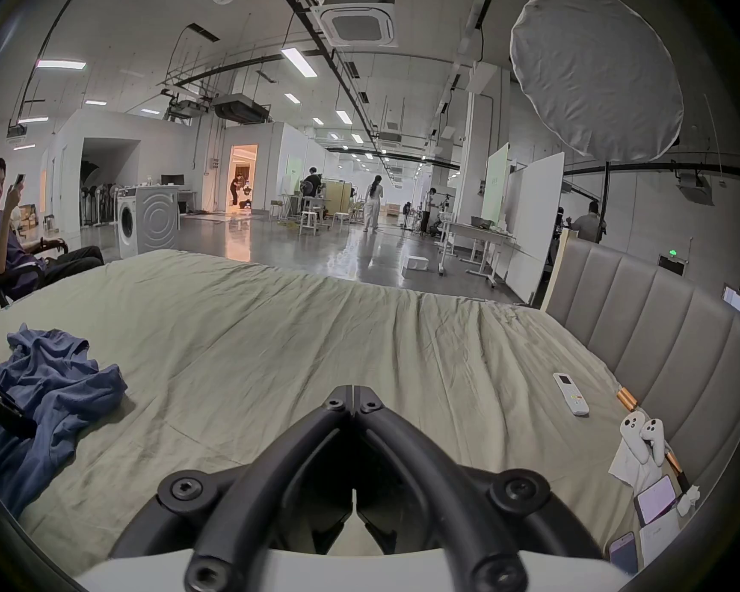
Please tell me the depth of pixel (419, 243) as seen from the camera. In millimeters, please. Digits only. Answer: 5498
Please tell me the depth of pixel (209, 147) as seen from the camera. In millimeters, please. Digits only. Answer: 5270
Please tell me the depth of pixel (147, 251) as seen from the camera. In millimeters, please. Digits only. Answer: 1761
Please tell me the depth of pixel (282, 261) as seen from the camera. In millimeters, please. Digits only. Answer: 2839
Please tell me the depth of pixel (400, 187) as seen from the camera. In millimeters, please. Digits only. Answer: 6833
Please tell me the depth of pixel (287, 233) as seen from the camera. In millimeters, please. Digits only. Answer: 4534
